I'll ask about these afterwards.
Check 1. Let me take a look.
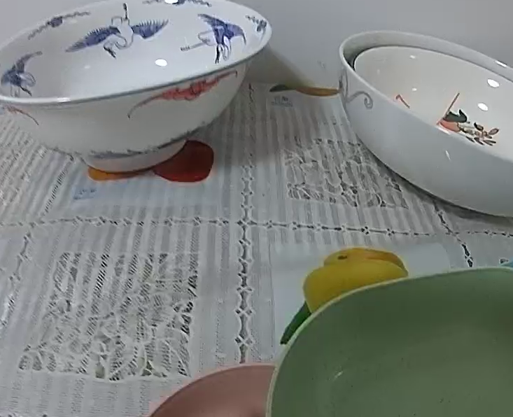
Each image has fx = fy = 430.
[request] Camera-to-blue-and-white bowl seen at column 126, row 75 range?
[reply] 12.6 inches
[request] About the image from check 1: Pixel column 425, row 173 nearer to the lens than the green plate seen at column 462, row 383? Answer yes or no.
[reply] no
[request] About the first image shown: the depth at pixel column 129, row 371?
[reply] 6.6 inches
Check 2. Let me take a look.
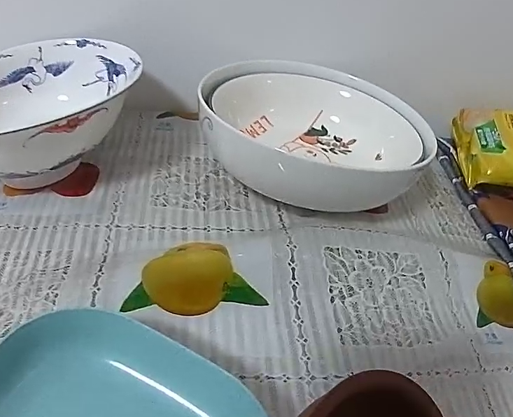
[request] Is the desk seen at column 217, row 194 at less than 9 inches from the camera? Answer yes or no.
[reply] no
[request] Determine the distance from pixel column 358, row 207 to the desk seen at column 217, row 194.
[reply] 4.2 inches
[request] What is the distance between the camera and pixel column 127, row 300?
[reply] 9.3 inches
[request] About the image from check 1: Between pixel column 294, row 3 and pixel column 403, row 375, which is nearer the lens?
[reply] pixel column 403, row 375
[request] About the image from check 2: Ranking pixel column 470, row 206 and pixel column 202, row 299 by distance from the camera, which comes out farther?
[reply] pixel column 470, row 206
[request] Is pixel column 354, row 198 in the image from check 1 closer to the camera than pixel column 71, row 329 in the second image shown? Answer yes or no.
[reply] no
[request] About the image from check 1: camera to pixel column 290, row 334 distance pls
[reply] 7.0 inches
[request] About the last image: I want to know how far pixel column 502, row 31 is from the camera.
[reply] 16.1 inches
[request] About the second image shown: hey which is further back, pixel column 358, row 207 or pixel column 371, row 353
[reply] pixel column 358, row 207
